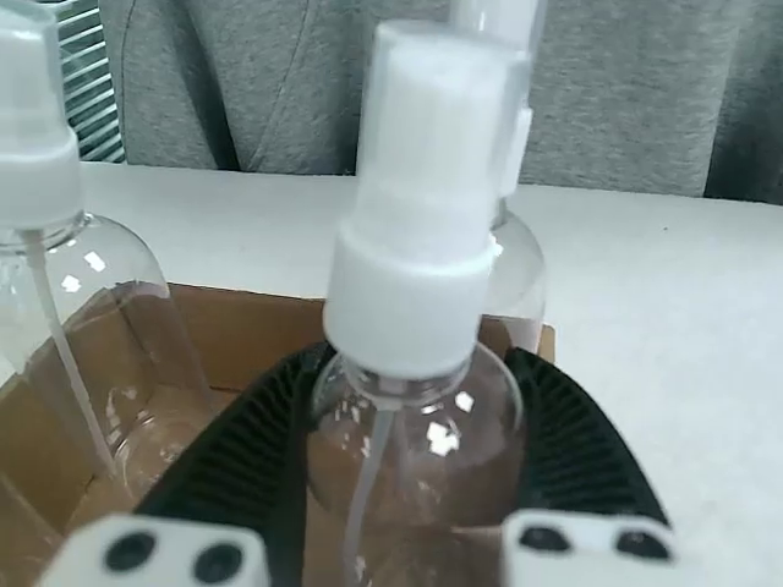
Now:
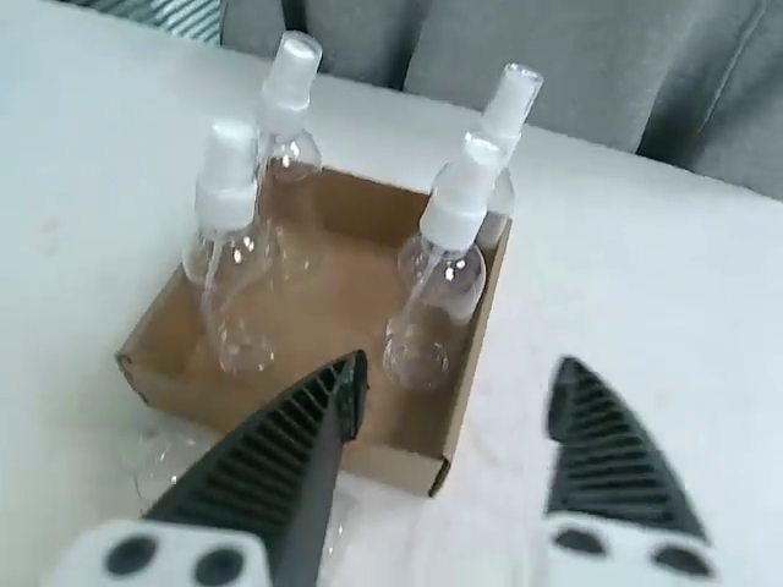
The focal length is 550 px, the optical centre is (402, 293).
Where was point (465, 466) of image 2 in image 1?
out of view
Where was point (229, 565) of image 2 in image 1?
on the gripper
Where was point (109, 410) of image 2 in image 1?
out of view
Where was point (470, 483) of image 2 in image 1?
out of view
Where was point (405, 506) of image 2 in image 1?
out of view
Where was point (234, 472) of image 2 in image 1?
on the gripper
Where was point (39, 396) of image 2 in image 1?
out of view
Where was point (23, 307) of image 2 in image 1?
out of view
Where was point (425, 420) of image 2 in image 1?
out of view
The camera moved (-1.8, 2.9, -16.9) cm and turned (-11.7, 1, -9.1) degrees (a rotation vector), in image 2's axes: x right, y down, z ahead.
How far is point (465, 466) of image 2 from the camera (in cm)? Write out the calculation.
In image 1: out of view, so can't triangulate
Depth by eye: about 31.4 cm
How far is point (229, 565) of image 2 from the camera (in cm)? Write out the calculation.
In image 1: it moves with the camera, so can't triangulate
Depth by eye: about 7.4 cm
